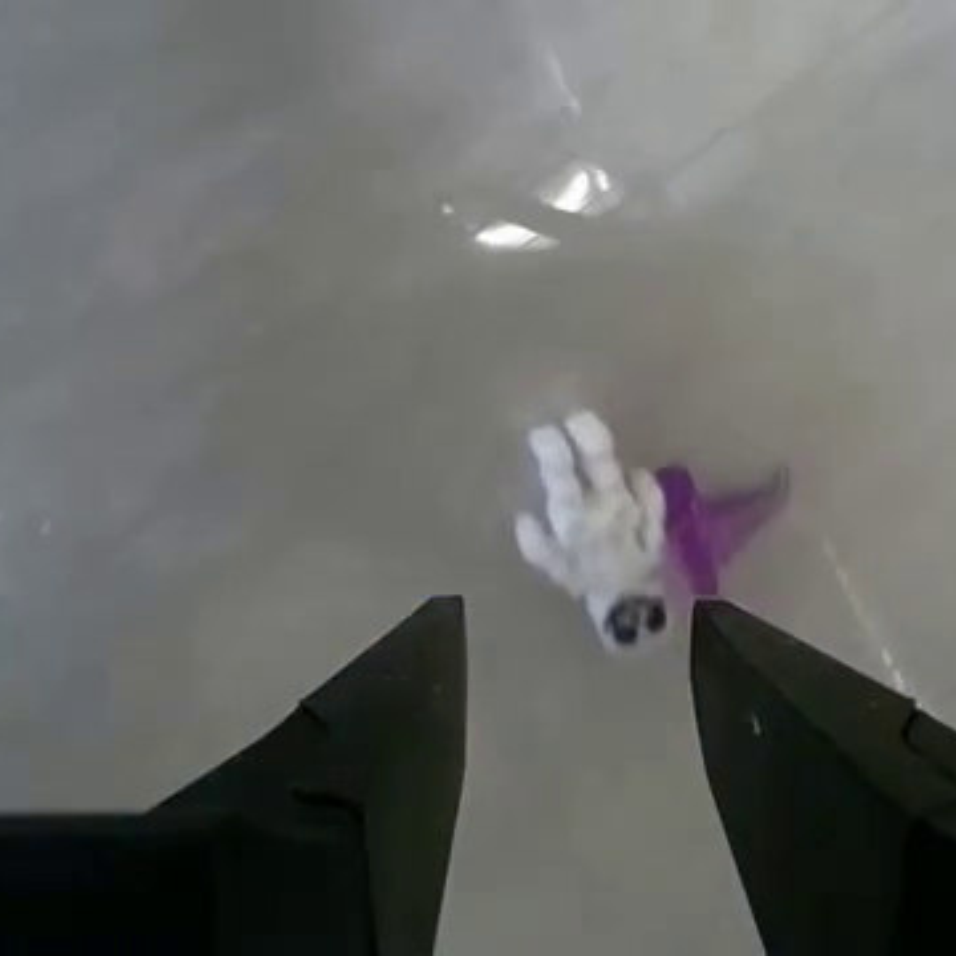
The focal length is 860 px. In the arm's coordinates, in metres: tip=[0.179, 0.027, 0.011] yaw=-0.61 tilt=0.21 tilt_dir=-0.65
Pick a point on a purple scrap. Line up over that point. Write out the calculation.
Purple scrap: pixel (713, 521)
Going straight down, the gripper lands at: (558, 593)
Offset right in the image ≈ 0.025 m
Offset up in the image ≈ 0.006 m
Image right, in the arm's axes = (cos(yaw), sin(yaw)) = (cos(-0.61), sin(-0.61)) = (0.820, -0.573)
Image up, in the arm's axes = (-sin(yaw), cos(yaw)) = (0.573, 0.820)
Move = offset right × image right + offset up × image up = 0.025 × (0.820, -0.573) + 0.006 × (0.573, 0.820) = (0.024, -0.009) m
New position = tip + move = (0.179, 0.027) + (0.024, -0.009) = (0.203, 0.018) m
Distance to move = √(0.024² + (-0.009)²) = 0.026 m
Already lined up (within 0.02 m)? 0.026 ≥ 0.02, so no
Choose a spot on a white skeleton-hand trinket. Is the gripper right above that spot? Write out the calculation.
White skeleton-hand trinket: pixel (596, 532)
Going straight down, the gripper lands at: (558, 593)
Offset right in the image ≈ 0.004 m
Offset up in the image ≈ 0.010 m
Image right, in the arm's axes = (cos(yaw), sin(yaw)) = (cos(-0.61), sin(-0.61)) = (0.820, -0.573)
Image up, in the arm's axes = (-sin(yaw), cos(yaw)) = (0.573, 0.820)
Move = offset right × image right + offset up × image up = 0.004 × (0.820, -0.573) + 0.010 × (0.573, 0.820) = (0.009, 0.006) m
New position = tip + move = (0.179, 0.027) + (0.009, 0.006) = (0.188, 0.033) m
Distance to move = √(0.009² + 0.006²) = 0.011 m
Lined up (within 0.02 m)? 0.011 < 0.02, so yes
